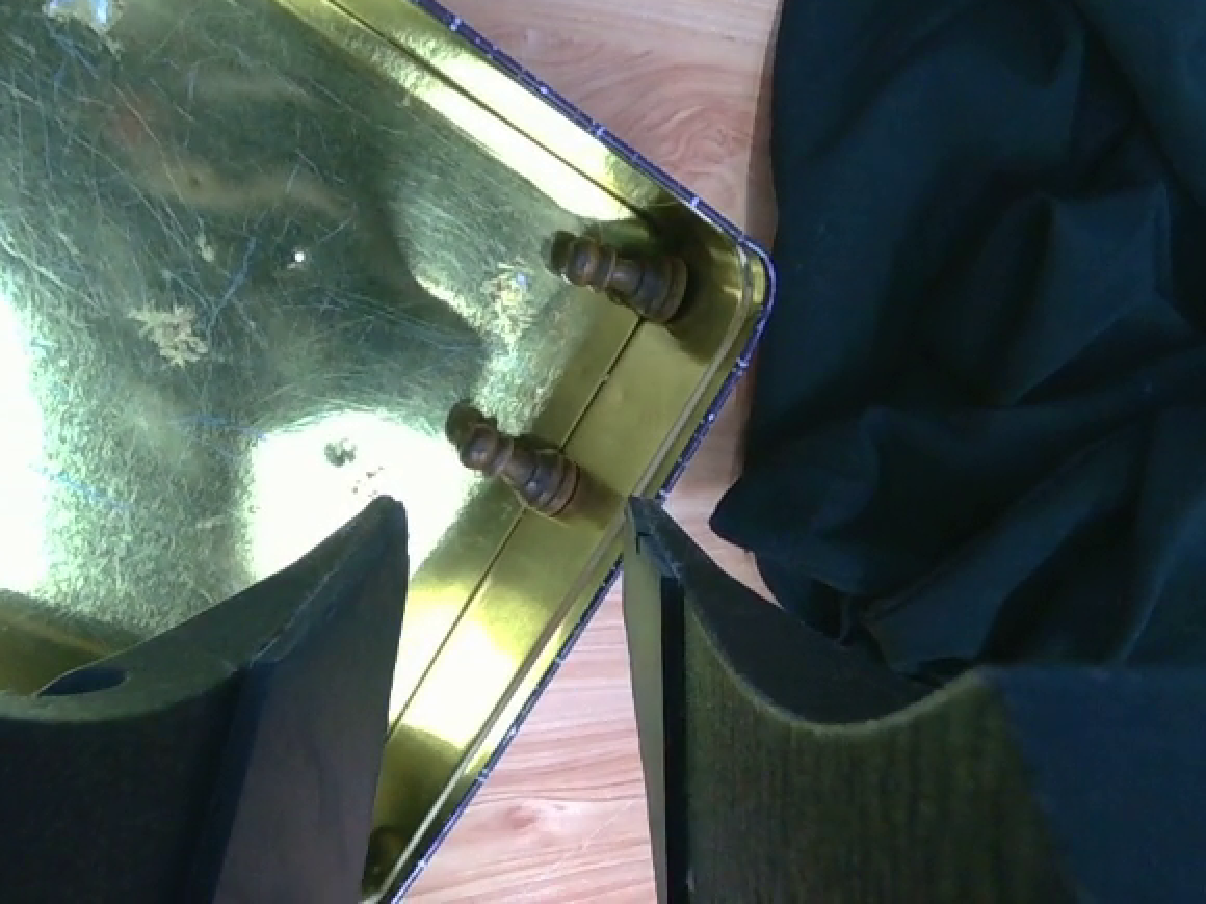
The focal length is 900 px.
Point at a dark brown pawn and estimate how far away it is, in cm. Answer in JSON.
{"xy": [639, 281], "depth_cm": 20.0}
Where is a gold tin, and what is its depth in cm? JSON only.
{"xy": [132, 192], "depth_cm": 17.8}
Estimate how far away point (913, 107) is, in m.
0.205
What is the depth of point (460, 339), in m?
0.209
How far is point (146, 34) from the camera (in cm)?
17.1
